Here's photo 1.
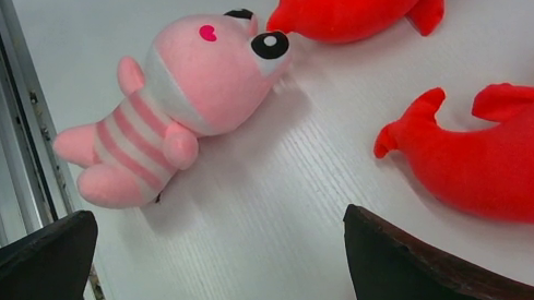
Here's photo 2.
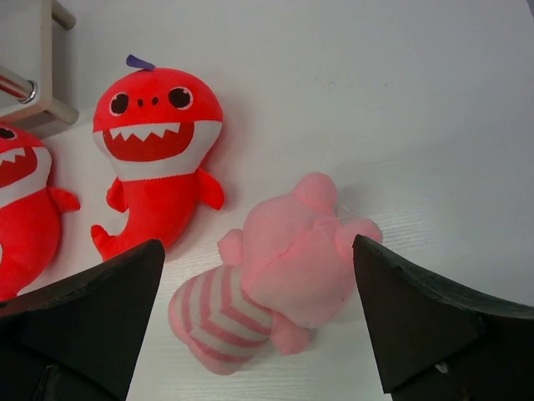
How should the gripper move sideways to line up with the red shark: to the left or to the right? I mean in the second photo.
left

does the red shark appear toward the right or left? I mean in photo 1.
right

